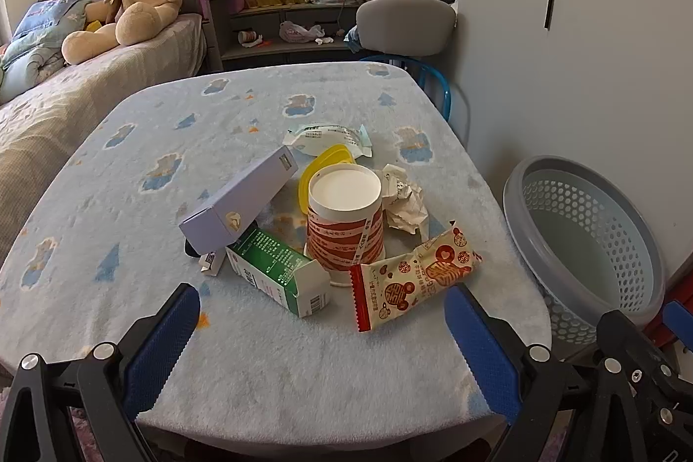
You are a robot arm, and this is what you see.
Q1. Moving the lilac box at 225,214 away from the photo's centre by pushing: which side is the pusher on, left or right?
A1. right

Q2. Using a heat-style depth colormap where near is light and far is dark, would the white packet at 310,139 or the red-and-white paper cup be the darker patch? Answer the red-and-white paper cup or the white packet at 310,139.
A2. the white packet

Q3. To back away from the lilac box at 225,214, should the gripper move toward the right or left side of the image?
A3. right

